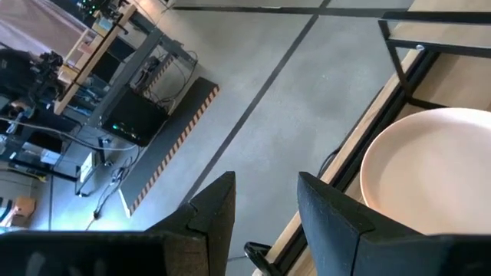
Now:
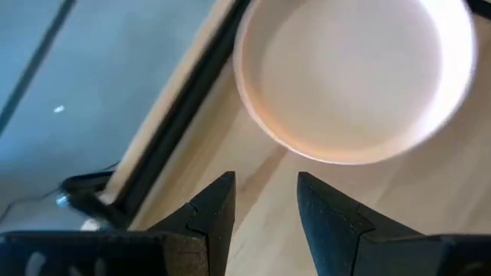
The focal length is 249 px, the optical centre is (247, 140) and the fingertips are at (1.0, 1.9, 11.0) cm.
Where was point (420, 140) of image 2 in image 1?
out of view
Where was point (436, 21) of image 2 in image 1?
out of view
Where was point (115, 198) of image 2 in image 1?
[274, 260]
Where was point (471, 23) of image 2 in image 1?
out of view
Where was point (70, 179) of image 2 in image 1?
[249, 243]
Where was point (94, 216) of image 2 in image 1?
[261, 269]
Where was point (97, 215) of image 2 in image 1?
[262, 269]
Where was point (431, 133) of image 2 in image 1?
out of view
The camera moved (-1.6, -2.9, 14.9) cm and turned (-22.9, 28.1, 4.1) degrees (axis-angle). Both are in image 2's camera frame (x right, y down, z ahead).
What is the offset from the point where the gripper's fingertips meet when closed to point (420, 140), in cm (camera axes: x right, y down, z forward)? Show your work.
In image 1: out of view, so can't triangulate
Depth ≈ 19.3 cm
Right of the camera ≈ 13.6 cm
Down from the camera ≈ 0.0 cm
Offset = (right, down, depth) - fingertips = (13.6, 0.0, 19.3) - (1.0, 1.9, 11.0) = (12.6, -1.9, 8.3) cm
If I closed now, would that point be between the fingertips? no
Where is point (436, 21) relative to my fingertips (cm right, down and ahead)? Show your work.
In image 1: out of view, so can't triangulate
Depth ≈ 20.4 cm
Right of the camera ≈ 15.8 cm
Down from the camera ≈ -9.8 cm
Offset = (right, down, depth) - fingertips = (15.8, -9.8, 20.4) - (1.0, 1.9, 11.0) = (14.8, -11.7, 9.4) cm
If I closed now, would that point be between the fingertips? no
